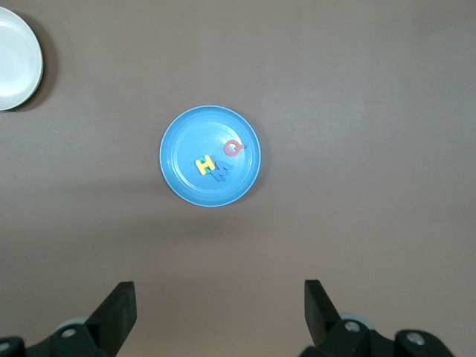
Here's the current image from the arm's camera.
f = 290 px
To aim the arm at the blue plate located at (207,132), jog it 2 in left and 4 in up.
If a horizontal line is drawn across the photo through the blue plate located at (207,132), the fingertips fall below it.
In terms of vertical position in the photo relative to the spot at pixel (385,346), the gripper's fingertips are further up.
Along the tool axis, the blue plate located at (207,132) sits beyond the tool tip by 17 in.
